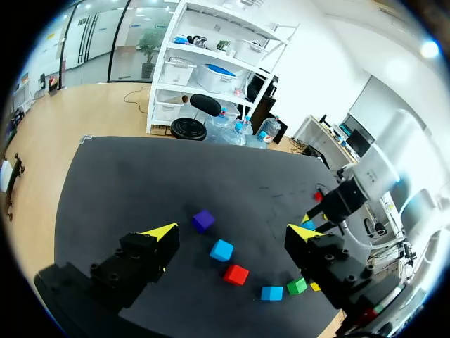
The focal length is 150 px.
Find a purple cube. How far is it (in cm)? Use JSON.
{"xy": [202, 220], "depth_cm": 25.6}
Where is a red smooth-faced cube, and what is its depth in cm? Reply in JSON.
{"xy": [236, 274], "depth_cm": 20.7}
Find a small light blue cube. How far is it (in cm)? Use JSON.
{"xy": [222, 249], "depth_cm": 23.1}
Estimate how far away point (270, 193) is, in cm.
42.5
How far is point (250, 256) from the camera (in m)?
0.270
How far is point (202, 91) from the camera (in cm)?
123.7
